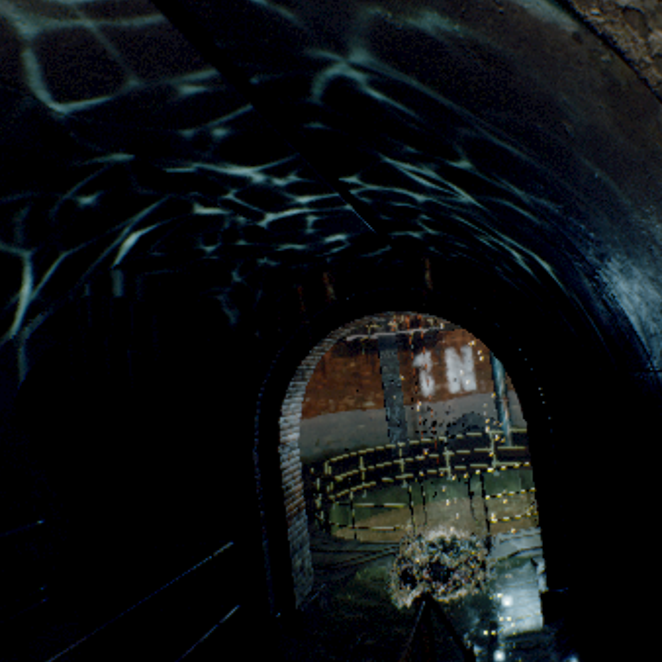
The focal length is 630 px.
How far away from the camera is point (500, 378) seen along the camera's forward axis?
21.3 meters

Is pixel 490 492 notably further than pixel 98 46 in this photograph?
Yes

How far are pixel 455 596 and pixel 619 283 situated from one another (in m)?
7.75

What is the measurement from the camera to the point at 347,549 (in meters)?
12.1

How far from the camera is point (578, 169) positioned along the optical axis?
2105 mm

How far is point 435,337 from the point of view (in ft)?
74.0

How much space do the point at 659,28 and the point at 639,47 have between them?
73 mm

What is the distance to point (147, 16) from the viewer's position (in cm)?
239

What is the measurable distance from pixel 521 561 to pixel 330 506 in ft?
25.8

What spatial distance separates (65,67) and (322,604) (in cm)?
777

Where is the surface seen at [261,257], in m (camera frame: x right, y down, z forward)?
(-0.65, -0.73, 6.56)

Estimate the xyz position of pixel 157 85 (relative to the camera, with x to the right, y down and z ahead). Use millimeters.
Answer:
(-723, -1057, 2888)

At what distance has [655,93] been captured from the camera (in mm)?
865

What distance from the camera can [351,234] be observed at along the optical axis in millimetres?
5898

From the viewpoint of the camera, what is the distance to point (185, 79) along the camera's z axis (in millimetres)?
2851

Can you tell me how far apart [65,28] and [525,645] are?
7136 millimetres

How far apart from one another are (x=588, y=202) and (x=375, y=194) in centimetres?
281

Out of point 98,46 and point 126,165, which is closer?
point 98,46

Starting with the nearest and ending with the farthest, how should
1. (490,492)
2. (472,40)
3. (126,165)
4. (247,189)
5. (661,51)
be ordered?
1. (661,51)
2. (472,40)
3. (126,165)
4. (247,189)
5. (490,492)

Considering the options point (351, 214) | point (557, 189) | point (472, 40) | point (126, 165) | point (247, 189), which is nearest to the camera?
point (472, 40)

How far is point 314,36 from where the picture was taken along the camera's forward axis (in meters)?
2.52

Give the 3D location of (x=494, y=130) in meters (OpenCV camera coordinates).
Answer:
(0.67, -0.80, 2.47)
